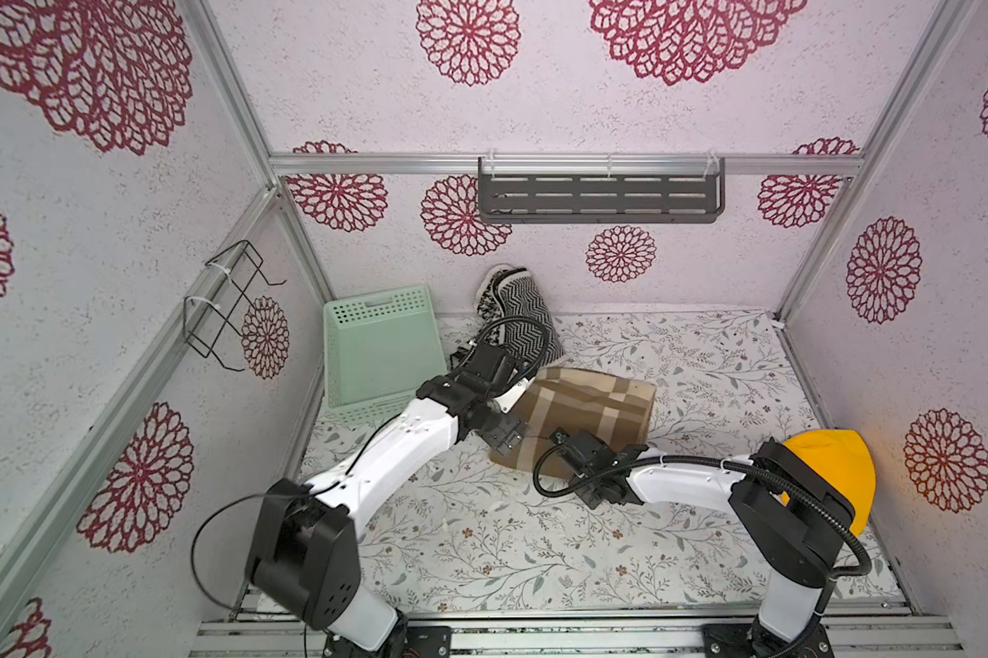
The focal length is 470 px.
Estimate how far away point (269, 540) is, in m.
0.446
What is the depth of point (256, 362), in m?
0.942
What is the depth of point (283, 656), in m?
0.766
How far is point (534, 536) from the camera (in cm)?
87.9
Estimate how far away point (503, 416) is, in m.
0.781
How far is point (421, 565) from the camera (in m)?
0.845
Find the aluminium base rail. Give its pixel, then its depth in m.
(225, 656), 0.768 m
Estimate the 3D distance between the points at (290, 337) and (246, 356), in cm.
16.3
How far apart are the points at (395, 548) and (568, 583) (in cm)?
32.0
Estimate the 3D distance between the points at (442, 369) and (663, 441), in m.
0.498
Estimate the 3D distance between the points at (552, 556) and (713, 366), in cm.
59.3
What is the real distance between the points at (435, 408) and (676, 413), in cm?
64.7
